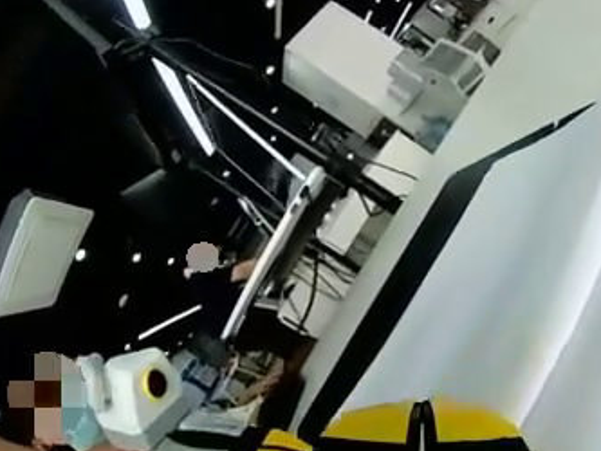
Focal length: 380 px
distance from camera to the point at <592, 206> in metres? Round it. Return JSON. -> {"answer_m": 0.1}
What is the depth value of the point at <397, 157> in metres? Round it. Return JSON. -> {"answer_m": 1.9}
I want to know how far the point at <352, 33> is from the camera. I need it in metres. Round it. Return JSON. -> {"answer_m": 4.3}
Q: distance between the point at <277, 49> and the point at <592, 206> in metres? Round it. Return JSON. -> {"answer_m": 5.1}
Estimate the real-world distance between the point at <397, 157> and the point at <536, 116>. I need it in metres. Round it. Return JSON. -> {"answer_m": 1.7}
